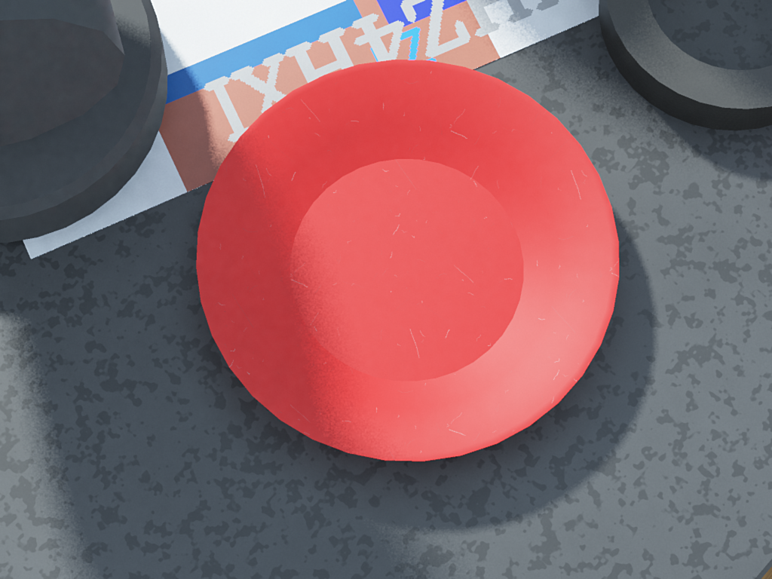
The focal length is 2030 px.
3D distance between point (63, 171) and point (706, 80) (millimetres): 265
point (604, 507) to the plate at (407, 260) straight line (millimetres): 128
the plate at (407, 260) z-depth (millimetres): 835
